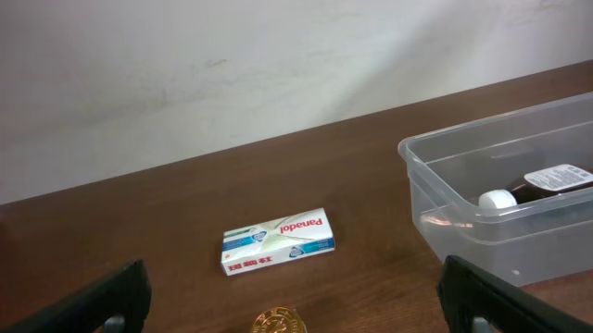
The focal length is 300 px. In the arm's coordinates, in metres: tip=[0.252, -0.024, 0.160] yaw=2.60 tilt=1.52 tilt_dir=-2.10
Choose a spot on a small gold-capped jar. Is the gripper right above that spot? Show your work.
Small gold-capped jar: pixel (274, 317)
Going straight down, the gripper lands: below the image
Offset right in the image ≈ -0.040 m
Offset up in the image ≈ 0.068 m
Image right, in the arm's axes = (cos(yaw), sin(yaw)) = (cos(2.60), sin(2.60)) = (-0.857, 0.516)
Image up, in the arm's axes = (-sin(yaw), cos(yaw)) = (-0.516, -0.857)
Move = offset right · image right + offset up · image up = -0.040 · (-0.857, 0.516) + 0.068 · (-0.516, -0.857) = (-0.001, -0.079) m
Target = tip + move = (0.252, -0.024) + (-0.001, -0.079) = (0.251, -0.103) m
Length of the move = √((-0.001)² + (-0.079)²) = 0.079 m
Lined up (within 0.02 m)? 0.079 ≥ 0.02, so no
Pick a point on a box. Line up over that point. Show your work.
Box: pixel (289, 239)
Going straight down, the gripper lands: below the image
Offset right in the image ≈ -0.038 m
Offset up in the image ≈ 0.179 m
Image right, in the arm's axes = (cos(yaw), sin(yaw)) = (cos(2.60), sin(2.60)) = (-0.857, 0.516)
Image up, in the arm's axes = (-sin(yaw), cos(yaw)) = (-0.516, -0.857)
Move = offset right · image right + offset up · image up = -0.038 · (-0.857, 0.516) + 0.179 · (-0.516, -0.857) = (-0.060, -0.173) m
Target = tip + move = (0.252, -0.024) + (-0.060, -0.173) = (0.192, -0.197) m
Length of the move = √((-0.060)² + (-0.173)²) = 0.183 m
Lined up before the move (within 0.02 m)? 0.183 ≥ 0.02, so no
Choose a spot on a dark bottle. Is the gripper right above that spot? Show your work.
Dark bottle: pixel (562, 178)
Going straight down, the gripper lands: below the image
Offset right in the image ≈ 0.247 m
Offset up in the image ≈ 0.192 m
Image right, in the arm's axes = (cos(yaw), sin(yaw)) = (cos(2.60), sin(2.60)) = (-0.857, 0.516)
Image up, in the arm's axes = (-sin(yaw), cos(yaw)) = (-0.516, -0.857)
Move = offset right · image right + offset up · image up = 0.247 · (-0.857, 0.516) + 0.192 · (-0.516, -0.857) = (-0.311, -0.037) m
Target = tip + move = (0.252, -0.024) + (-0.311, -0.037) = (-0.059, -0.061) m
Length of the move = √((-0.311)² + (-0.037)²) = 0.313 m
Lined up (within 0.02 m)? 0.313 ≥ 0.02, so no
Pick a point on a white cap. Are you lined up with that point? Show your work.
White cap: pixel (497, 199)
Going straight down, the gripper lands: below the image
Offset right in the image ≈ 0.170 m
Offset up in the image ≈ 0.168 m
Image right, in the arm's axes = (cos(yaw), sin(yaw)) = (cos(2.60), sin(2.60)) = (-0.857, 0.516)
Image up, in the arm's axes = (-sin(yaw), cos(yaw)) = (-0.516, -0.857)
Move = offset right · image right + offset up · image up = 0.170 · (-0.857, 0.516) + 0.168 · (-0.516, -0.857) = (-0.232, -0.056) m
Target = tip + move = (0.252, -0.024) + (-0.232, -0.056) = (0.020, -0.080) m
Length of the move = √((-0.232)² + (-0.056)²) = 0.239 m
Lined up (within 0.02 m)? 0.239 ≥ 0.02, so no
